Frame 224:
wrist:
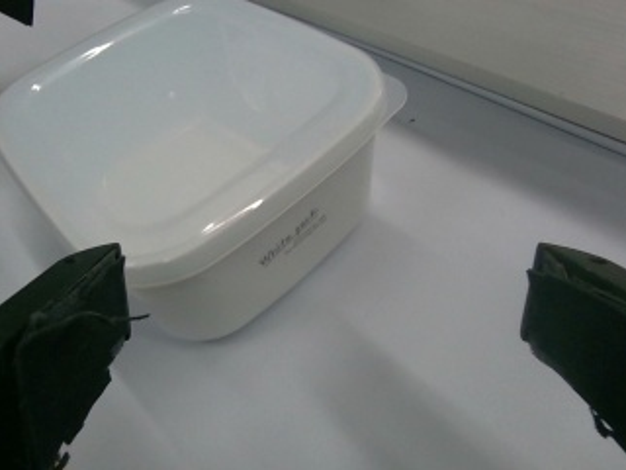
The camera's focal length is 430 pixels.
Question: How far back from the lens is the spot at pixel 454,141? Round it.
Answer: Close to 0.21 m.

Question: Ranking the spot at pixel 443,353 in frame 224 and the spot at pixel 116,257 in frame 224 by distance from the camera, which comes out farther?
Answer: The spot at pixel 443,353 in frame 224 is further away.

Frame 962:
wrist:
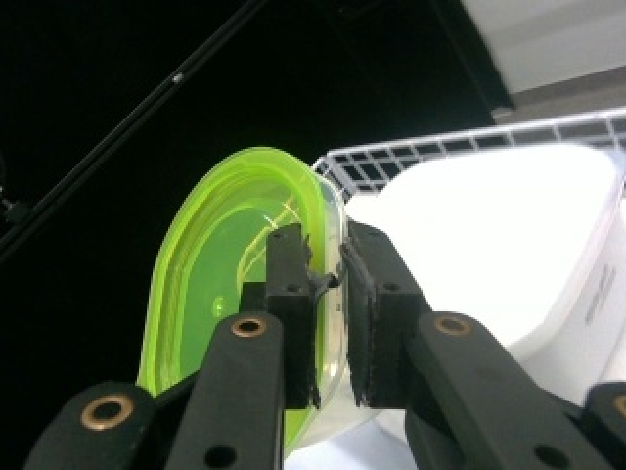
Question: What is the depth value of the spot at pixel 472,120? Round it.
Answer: It's 1.41 m away.

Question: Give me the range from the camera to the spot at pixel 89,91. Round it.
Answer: The camera is 0.99 m from the spot at pixel 89,91.

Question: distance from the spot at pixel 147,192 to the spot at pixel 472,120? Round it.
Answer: I get 1.04 m.

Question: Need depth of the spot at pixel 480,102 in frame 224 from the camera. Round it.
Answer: That's 0.22 m.

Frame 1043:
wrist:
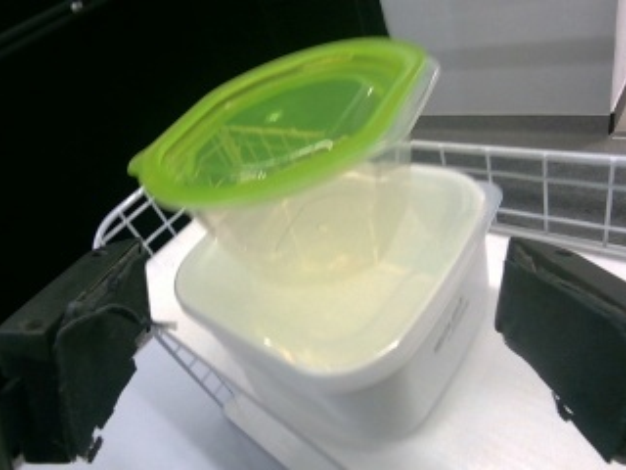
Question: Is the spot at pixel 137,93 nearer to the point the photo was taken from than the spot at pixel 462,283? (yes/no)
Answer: no

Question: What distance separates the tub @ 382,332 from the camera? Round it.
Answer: It's 0.15 m away.

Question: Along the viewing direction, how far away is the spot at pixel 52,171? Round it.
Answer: Looks like 0.99 m.

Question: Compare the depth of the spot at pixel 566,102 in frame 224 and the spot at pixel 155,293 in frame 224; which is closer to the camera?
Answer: Going with the spot at pixel 155,293 in frame 224.

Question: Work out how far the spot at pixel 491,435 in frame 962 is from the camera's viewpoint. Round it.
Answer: It's about 0.05 m away.

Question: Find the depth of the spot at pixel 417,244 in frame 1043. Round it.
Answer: Roughly 0.17 m.

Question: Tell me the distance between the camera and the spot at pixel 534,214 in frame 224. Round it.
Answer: Depth: 0.18 m.

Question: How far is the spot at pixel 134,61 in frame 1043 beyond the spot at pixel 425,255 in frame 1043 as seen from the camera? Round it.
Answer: The spot at pixel 134,61 in frame 1043 is farther by 0.89 m.

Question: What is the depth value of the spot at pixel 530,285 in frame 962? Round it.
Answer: I'd say 0.16 m.

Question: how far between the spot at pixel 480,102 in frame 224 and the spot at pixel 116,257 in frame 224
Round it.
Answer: Close to 0.20 m.

